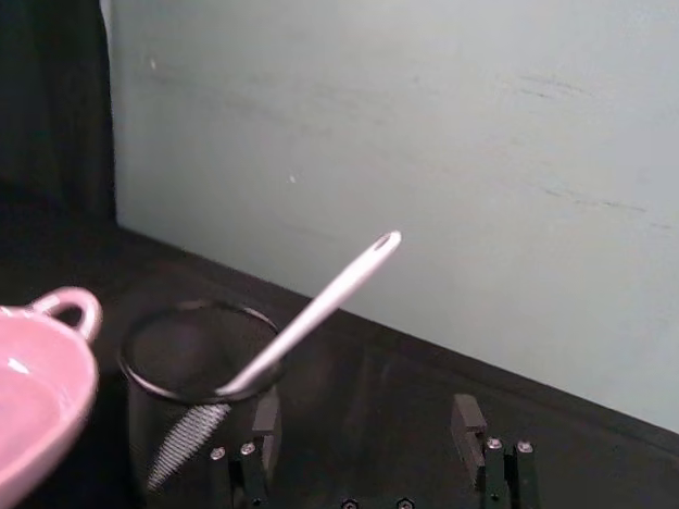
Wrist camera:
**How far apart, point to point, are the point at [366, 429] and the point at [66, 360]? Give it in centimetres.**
21.8 cm

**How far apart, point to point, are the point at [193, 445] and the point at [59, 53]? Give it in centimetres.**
83.6 cm

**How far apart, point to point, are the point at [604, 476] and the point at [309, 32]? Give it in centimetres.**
68.9 cm

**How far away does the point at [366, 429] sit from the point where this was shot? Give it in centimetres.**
33.8 cm

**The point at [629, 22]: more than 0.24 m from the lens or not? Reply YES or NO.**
YES

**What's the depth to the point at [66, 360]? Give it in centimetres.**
26.4 cm

